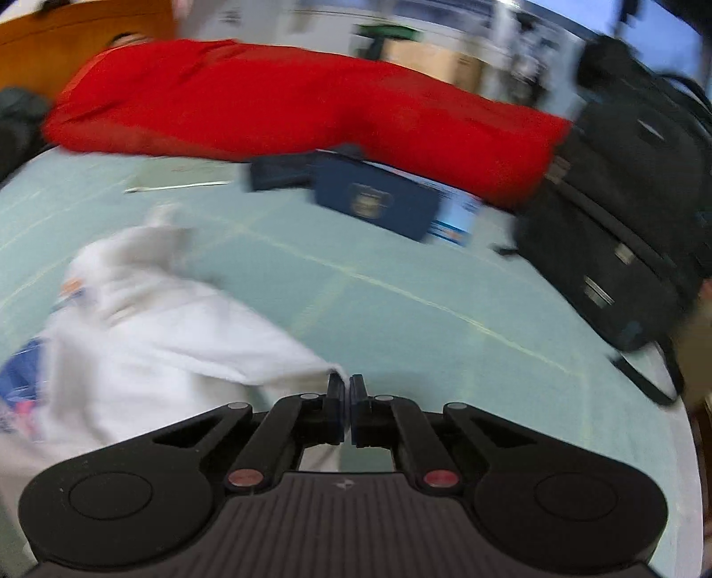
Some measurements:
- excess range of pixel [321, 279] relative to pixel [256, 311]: 49 mm
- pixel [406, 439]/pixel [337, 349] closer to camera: pixel [406, 439]
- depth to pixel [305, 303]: 326 mm
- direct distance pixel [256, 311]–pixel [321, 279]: 83 mm
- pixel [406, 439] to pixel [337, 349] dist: 216 mm
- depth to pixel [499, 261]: 455 mm
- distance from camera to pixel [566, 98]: 1073 mm
